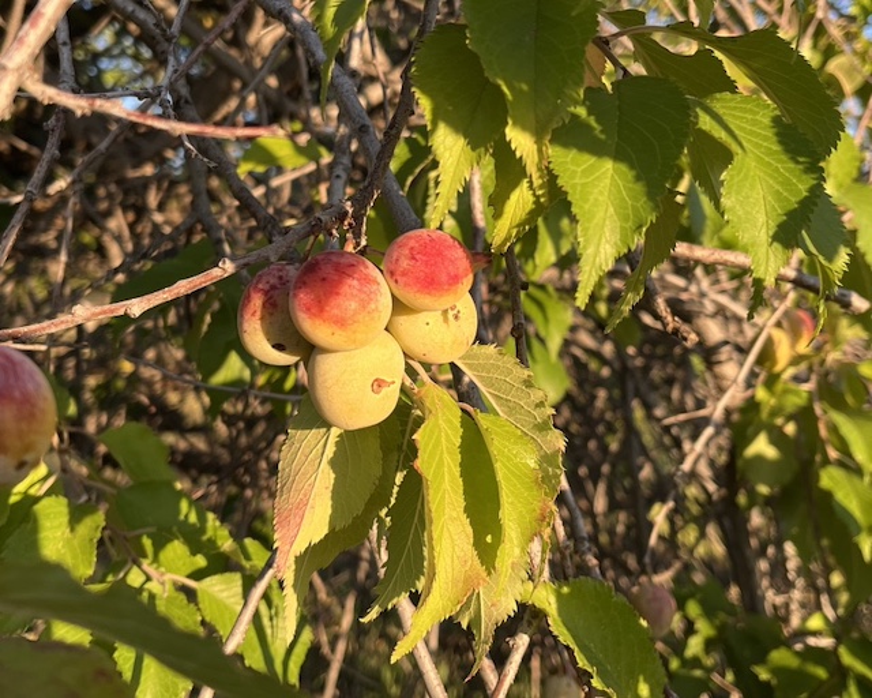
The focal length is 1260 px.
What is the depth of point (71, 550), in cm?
39.0
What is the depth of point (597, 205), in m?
0.28
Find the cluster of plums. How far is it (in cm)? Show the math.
Pixel: (363, 322)
Edge pixels: (248, 352), (469, 289)
Apparent span = sqrt((469 - 248)**2 + (352 - 289)**2) = 230 px
Actual span ~ 5.3 cm
Depth = focal length * actual span / apparent span = 1260 * 5.3 / 230 = 29.0 cm
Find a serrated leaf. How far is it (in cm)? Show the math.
Pixel: (443, 517)
Edge pixels: (405, 653), (443, 389)
Apparent span = sqrt((443 - 405)**2 + (653 - 389)**2) = 267 px
Actual span ~ 6.0 cm
Depth = focal length * actual span / apparent span = 1260 * 6.0 / 267 = 28.3 cm
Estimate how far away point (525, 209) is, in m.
0.30
